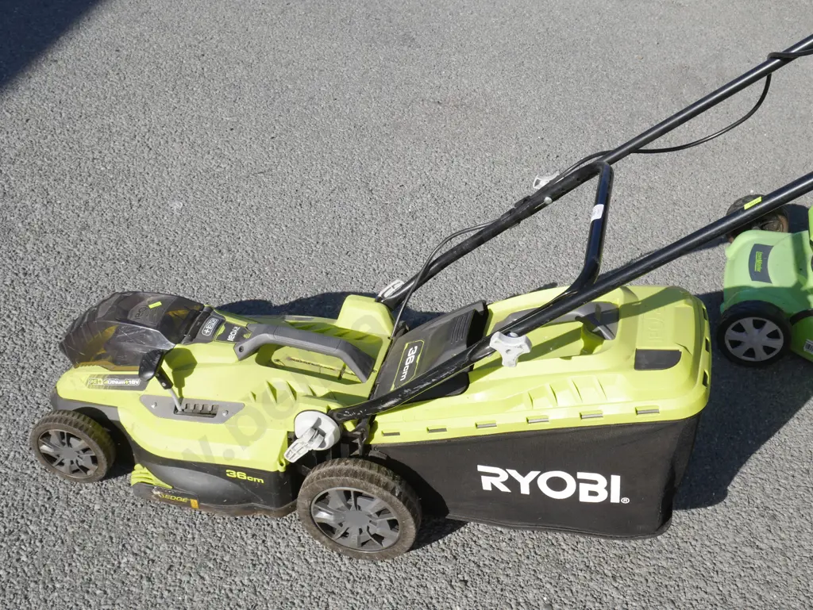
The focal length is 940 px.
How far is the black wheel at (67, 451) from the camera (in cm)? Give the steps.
Edge pixels: (31, 446), (115, 446)
Physical span ≈ 15.1 cm
Span in the image = 115 - 31 = 84 px
Distance = focal length · physical span / span in the image = 940 · 15.1 / 84 = 169.0 cm
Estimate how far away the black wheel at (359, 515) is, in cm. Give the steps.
Edge pixels: (296, 509), (421, 509)
Physical span ≈ 20.4 cm
Span in the image = 421 - 296 = 125 px
Distance = focal length · physical span / span in the image = 940 · 20.4 / 125 = 153.4 cm
